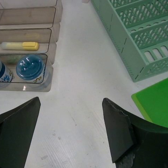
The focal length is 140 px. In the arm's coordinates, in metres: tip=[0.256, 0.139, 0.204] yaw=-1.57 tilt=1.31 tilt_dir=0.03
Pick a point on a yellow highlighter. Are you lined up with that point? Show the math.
Yellow highlighter: at (21, 46)
Going straight down, the gripper lands at: (80, 125)
Error right in the picture ≈ -0.176 m
Error up in the picture ≈ 0.227 m
Picture right, in the arm's axes = (cos(yaw), sin(yaw)) = (cos(-1.57), sin(-1.57)) = (0.001, -1.000)
Picture up, in the arm's axes = (-sin(yaw), cos(yaw)) = (1.000, 0.001)
Move = error right · picture right + error up · picture up = -0.176 · (0.001, -1.000) + 0.227 · (1.000, 0.001) = (0.227, 0.176) m
Goal = tip + move = (0.256, 0.139) + (0.227, 0.176) = (0.483, 0.315) m
Distance to move = √(0.227² + 0.176²) = 0.287 m
Lined up (within 0.02 m)? 0.287 ≥ 0.02, so no
